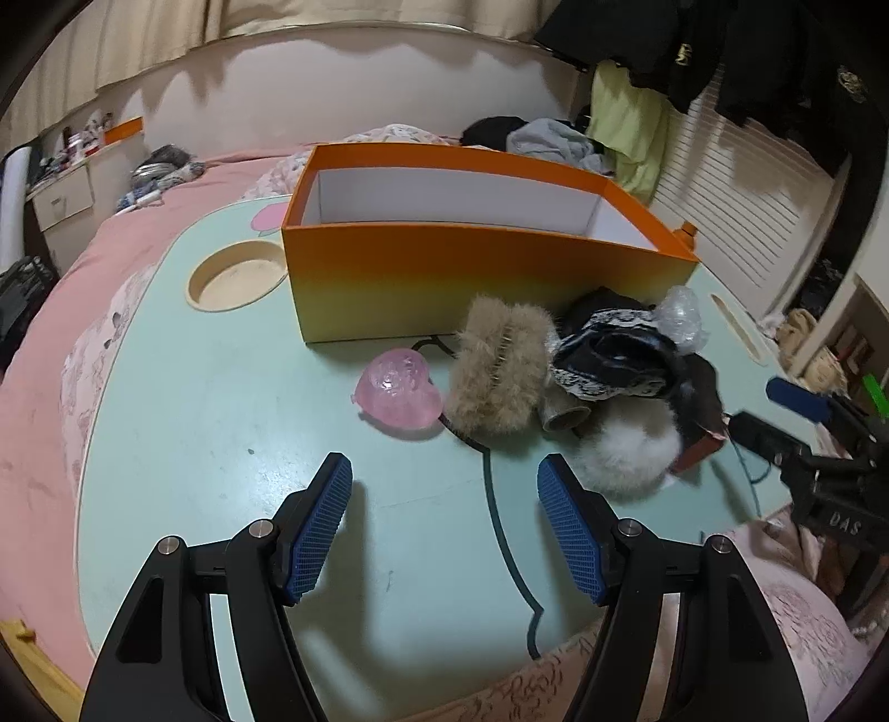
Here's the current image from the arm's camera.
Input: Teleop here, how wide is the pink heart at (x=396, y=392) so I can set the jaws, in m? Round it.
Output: approximately 0.04 metres
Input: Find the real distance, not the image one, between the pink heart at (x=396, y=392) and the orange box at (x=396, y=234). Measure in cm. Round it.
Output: approximately 7 centimetres
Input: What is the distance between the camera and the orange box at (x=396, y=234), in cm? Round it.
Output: approximately 13 centimetres
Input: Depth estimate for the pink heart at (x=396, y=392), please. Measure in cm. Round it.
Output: approximately 15 centimetres
